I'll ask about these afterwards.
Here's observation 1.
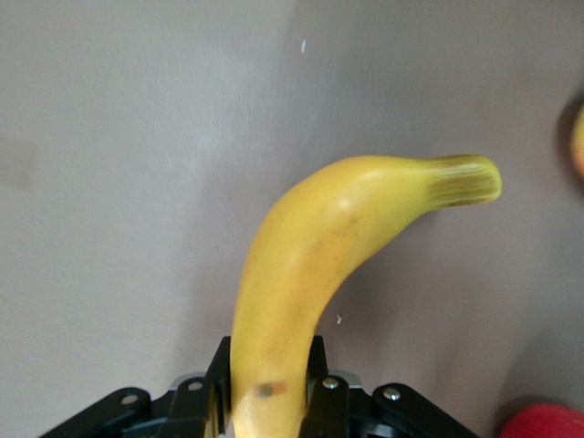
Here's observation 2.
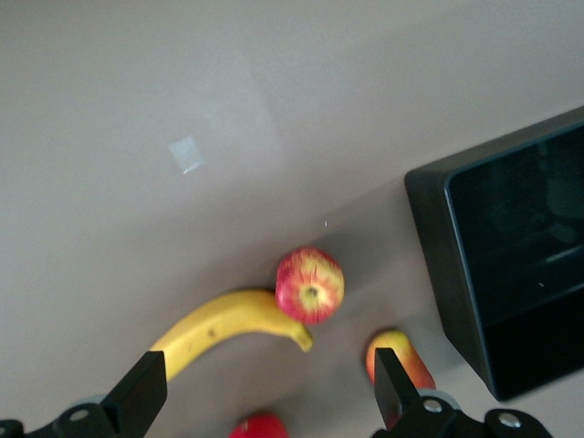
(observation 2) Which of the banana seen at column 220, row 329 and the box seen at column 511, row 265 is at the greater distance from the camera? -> the box
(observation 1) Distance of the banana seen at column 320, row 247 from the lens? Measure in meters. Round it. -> 0.12 m
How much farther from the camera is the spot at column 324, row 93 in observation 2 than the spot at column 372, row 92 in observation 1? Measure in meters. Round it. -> 0.18 m
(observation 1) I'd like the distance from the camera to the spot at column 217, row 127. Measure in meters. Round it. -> 0.18 m
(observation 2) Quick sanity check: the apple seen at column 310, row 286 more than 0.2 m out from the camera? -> yep
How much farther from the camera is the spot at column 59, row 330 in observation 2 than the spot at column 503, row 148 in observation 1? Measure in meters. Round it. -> 0.18 m
